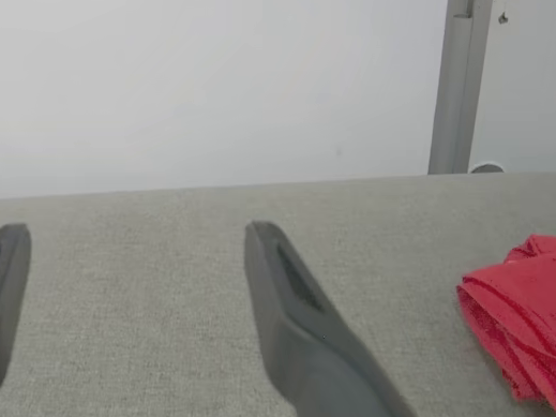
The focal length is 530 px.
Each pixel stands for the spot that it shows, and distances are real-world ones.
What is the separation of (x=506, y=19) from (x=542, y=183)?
267 millimetres

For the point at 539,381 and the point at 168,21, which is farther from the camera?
the point at 168,21

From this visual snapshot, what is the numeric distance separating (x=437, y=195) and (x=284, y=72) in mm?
240

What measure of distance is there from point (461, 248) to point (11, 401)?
0.936ft

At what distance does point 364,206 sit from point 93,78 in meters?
0.32

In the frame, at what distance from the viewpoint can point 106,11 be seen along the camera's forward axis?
519 millimetres

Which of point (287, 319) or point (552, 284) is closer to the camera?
point (287, 319)

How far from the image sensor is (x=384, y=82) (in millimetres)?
641

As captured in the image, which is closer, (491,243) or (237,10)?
(491,243)

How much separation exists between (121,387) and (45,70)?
0.39m

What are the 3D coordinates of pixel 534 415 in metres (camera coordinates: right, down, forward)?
(0.105, 0.087, 0.271)

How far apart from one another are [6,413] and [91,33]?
15.90 inches

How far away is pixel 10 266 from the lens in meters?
0.09

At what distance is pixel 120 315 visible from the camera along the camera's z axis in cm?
31.8

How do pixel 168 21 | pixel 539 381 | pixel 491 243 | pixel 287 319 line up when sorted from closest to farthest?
pixel 287 319, pixel 539 381, pixel 491 243, pixel 168 21

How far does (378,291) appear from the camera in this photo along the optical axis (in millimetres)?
340

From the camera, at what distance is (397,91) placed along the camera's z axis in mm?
651

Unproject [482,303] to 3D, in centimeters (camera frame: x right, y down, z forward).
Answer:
(9.3, 4.4, 29.2)

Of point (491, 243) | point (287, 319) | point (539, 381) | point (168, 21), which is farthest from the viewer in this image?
point (168, 21)

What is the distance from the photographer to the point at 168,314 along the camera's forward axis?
1.047 feet

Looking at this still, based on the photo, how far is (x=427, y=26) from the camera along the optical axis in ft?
2.04

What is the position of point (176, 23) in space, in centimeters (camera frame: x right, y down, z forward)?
(-10.4, -19.8, 54.6)

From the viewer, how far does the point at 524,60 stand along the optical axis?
0.67 m
